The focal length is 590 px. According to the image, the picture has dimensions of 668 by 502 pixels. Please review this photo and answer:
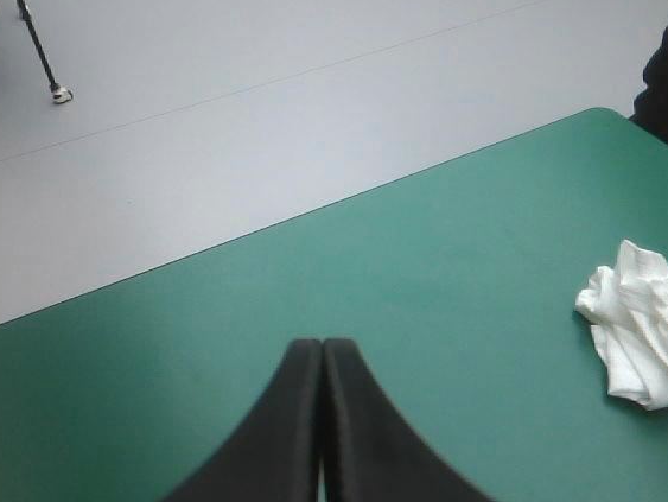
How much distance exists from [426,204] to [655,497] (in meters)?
0.427

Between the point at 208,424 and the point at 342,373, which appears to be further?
the point at 208,424

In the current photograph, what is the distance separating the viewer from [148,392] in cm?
63.6

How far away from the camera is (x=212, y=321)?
2.289 ft

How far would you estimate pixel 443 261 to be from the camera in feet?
2.457

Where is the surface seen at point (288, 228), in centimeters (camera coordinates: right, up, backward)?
(-6.2, 3.1, -80.1)

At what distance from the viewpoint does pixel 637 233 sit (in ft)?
2.535

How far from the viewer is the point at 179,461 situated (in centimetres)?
58.4

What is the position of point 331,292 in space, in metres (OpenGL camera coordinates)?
(-0.003, -0.051, -0.721)

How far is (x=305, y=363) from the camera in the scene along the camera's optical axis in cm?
10.4

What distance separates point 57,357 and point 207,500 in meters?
0.680

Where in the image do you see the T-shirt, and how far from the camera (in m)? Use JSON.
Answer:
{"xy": [651, 338], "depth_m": 0.619}

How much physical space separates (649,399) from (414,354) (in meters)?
0.233

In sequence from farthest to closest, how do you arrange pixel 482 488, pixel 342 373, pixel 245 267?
1. pixel 245 267
2. pixel 482 488
3. pixel 342 373

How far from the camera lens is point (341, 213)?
818 mm

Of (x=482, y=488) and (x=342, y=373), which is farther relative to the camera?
(x=482, y=488)

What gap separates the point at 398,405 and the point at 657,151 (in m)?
0.585

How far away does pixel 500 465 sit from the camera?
0.571 meters
